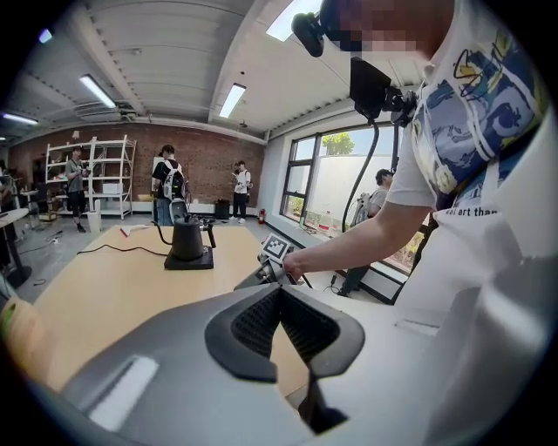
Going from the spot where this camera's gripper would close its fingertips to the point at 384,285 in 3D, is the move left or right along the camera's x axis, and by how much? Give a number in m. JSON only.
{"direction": "right", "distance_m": 1.456}

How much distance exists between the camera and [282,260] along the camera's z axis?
1.108ft

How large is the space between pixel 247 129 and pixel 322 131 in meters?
2.323

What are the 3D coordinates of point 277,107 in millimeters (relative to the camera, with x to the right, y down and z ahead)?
(-6, -2442, 2306)

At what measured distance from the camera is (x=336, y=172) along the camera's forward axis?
237.3cm

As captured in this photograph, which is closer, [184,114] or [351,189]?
[351,189]

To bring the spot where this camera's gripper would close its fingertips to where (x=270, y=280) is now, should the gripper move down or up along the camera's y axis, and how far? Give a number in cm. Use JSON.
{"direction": "down", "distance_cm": 10.8}

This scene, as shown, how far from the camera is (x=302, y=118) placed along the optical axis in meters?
2.467

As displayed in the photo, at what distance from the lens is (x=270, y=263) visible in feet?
1.081

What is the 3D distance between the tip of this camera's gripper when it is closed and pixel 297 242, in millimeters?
2811

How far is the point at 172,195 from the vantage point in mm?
1526

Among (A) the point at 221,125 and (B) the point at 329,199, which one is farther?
(A) the point at 221,125

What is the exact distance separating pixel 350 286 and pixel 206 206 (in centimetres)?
395.1

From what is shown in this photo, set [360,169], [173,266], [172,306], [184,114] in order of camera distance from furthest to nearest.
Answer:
[184,114] → [360,169] → [173,266] → [172,306]

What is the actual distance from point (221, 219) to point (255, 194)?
4.802 ft

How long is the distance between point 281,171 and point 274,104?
1.650 m

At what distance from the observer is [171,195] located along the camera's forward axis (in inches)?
59.44

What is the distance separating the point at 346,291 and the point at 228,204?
11.068 feet

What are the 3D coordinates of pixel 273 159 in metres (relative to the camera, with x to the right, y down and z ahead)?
(-0.139, -1.822, 3.694)

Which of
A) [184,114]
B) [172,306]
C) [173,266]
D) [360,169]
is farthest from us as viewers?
[184,114]

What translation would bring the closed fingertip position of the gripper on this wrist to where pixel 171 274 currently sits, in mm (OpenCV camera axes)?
(-408, 149, 284)

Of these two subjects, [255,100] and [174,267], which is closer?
[174,267]

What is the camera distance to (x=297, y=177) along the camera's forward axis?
130.06 inches

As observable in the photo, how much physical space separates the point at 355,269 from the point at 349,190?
1.430 metres

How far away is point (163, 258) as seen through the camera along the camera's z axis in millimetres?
463

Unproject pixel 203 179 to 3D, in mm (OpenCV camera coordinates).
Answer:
(-2127, -1207, 3382)
